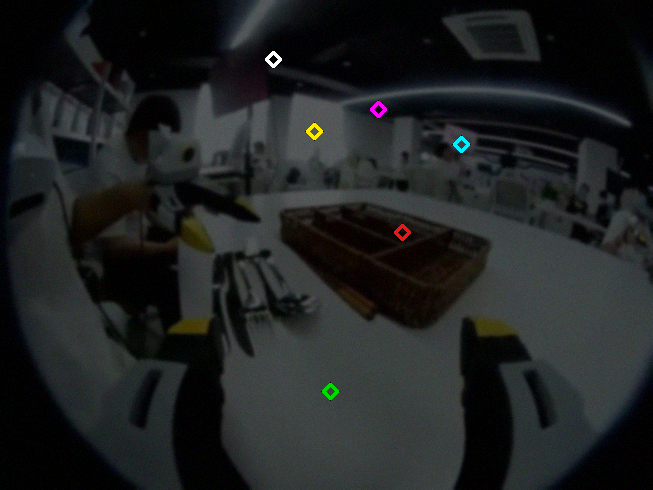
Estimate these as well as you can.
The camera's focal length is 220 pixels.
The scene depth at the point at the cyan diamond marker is 2.45 m.
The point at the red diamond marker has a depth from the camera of 0.40 m.
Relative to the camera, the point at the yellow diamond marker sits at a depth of 4.59 m.
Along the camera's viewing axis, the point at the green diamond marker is 0.13 m out.
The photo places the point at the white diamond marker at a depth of 3.07 m.
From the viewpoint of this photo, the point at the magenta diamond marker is 4.99 m away.
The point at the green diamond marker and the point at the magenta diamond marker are 5.97 m apart.
